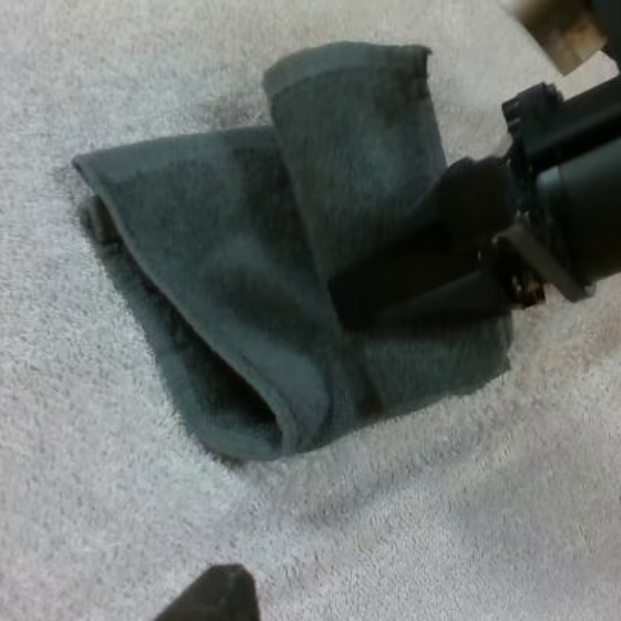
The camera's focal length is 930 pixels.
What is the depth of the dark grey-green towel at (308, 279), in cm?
39.0
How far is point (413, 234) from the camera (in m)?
0.288
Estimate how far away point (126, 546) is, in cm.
31.7
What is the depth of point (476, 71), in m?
0.508
